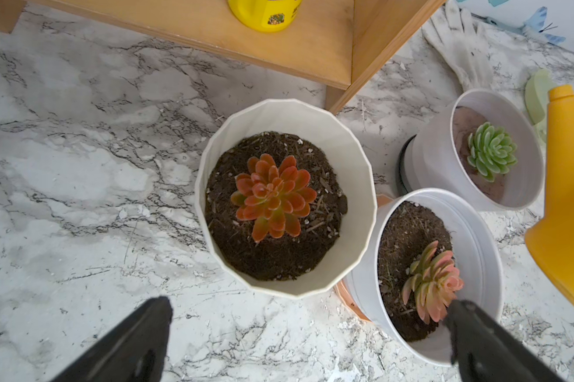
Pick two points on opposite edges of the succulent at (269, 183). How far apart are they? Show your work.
Actual size ≈ 5.8 cm
Endpoints: (261, 156), (284, 231)
Size in the image = sqrt((284 - 261)^2 + (231 - 156)^2) = 78 px
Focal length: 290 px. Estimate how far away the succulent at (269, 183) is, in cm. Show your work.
Depth = focal length * actual size / size in the image = 290 * 5.8 / 78 = 21.6 cm
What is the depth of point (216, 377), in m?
0.27
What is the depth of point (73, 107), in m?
0.30
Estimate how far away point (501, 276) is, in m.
0.26
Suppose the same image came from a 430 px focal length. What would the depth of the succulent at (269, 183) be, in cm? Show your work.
Depth = focal length * actual size / size in the image = 430 * 5.8 / 78 = 32.0 cm
